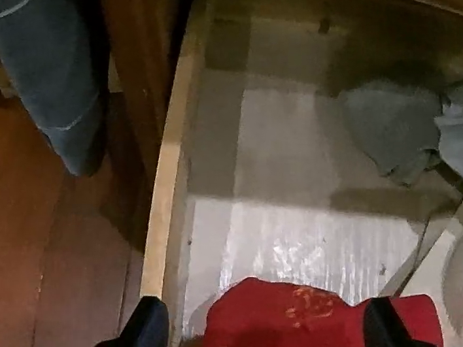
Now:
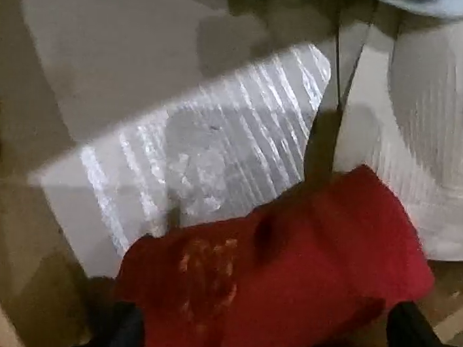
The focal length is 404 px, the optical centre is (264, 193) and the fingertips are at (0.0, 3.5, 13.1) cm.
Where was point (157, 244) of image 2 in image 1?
[260, 285]
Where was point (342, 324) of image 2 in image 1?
out of view
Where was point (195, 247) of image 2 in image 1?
[280, 294]
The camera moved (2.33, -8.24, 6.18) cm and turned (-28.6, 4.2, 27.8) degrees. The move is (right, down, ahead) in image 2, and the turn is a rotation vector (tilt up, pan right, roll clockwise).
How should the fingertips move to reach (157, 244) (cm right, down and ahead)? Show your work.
Match in image 1: (260, 285)
Lens distortion: small
Without the rotation = (260, 285) rotated by (28.6, -4.2, -27.8) degrees = (225, 85)
Parallax in y = 85 − 244 = -159 px
Pixels from centre = 85 − 193 = -108 px
Depth = (focal length × move down − pixels from centre × move ahead) ÷ parallax = (404 × (-8.24) − (-108) × 6.18) ÷ (-159) = (-3328.96 − (-667.44)) ÷ (-159) = -2661.52 ÷ (-159) = 16.7 cm
Right of the camera ≈ -4.6 cm
Down from the camera ≈ 2.2 cm
Offset = (right, down, depth) − fingertips = (-4.6, 2.2, 16.7) − (0.0, 3.5, 13.1) = (-4.6, -1.3, 3.6) cm
Between the fingers? no
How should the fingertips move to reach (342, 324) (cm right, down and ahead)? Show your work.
Match in image 1: out of view, so can't triangulate
Estimated depth ≈ 13.8 cm
Right of the camera ≈ 2.8 cm
Down from the camera ≈ 4.7 cm
Offset = (right, down, depth) − fingertips = (2.8, 4.7, 13.8) − (0.0, 3.5, 13.1) = (2.8, 1.2, 0.7) cm
Between the fingers? maybe
